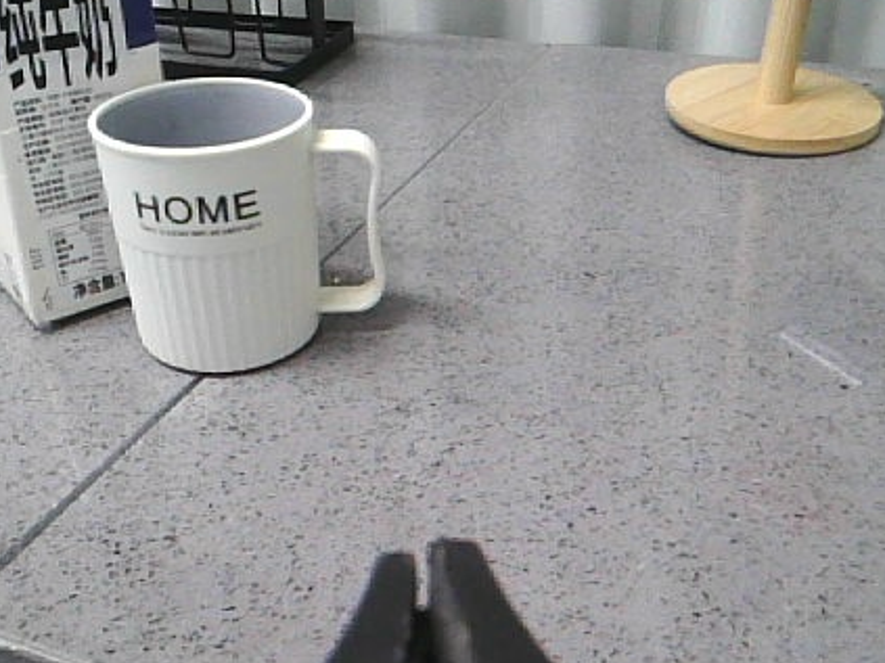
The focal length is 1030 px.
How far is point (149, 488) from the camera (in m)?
0.35
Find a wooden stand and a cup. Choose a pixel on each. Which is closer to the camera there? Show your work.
Wooden stand: pixel (768, 107), depth ≈ 62.0 cm
Cup: pixel (206, 159), depth ≈ 35.8 cm
Compare the depths: 35.8 < 62.0
Closer: cup
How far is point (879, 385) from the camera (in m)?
0.40
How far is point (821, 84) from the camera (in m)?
0.65
